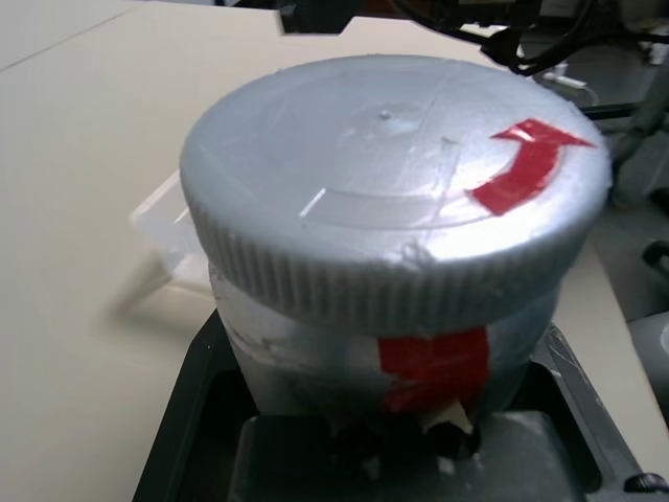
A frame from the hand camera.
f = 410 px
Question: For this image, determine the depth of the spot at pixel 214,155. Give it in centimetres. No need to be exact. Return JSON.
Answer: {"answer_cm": 6}

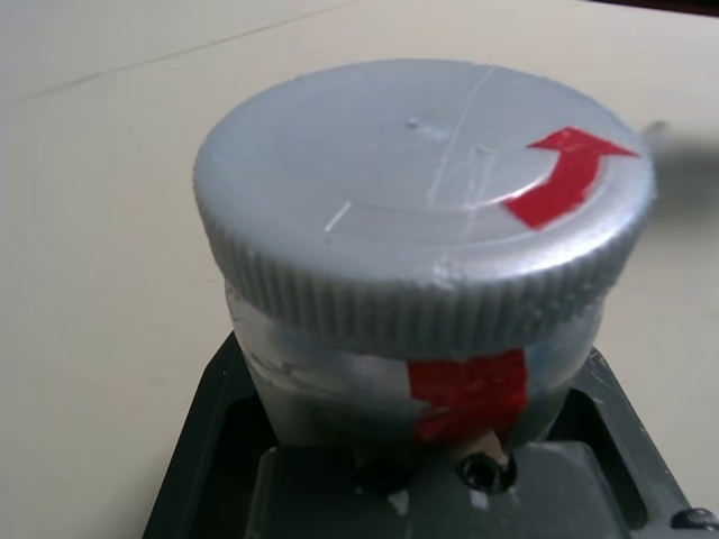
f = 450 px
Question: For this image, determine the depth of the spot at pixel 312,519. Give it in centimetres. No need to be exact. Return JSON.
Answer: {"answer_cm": 6}

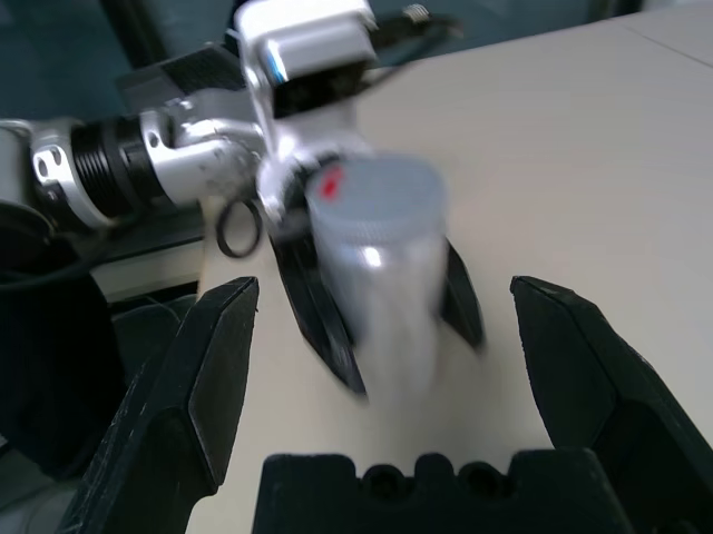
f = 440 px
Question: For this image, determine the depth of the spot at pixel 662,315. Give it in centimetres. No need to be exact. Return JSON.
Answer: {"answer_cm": 28}

